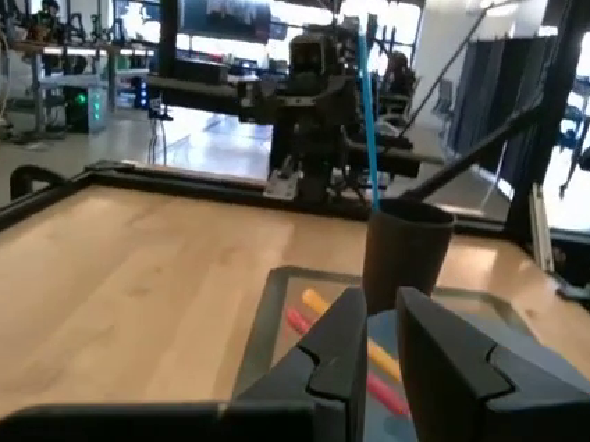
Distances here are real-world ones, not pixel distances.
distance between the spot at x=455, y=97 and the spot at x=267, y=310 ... 199.5 inches
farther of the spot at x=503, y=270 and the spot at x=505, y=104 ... the spot at x=505, y=104
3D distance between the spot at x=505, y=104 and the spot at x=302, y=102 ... 185.4 inches
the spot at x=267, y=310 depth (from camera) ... 18.3 inches
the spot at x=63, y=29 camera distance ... 182.1 inches
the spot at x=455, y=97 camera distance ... 194.7 inches
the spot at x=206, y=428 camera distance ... 1.4 inches
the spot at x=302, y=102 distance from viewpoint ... 22.9 inches
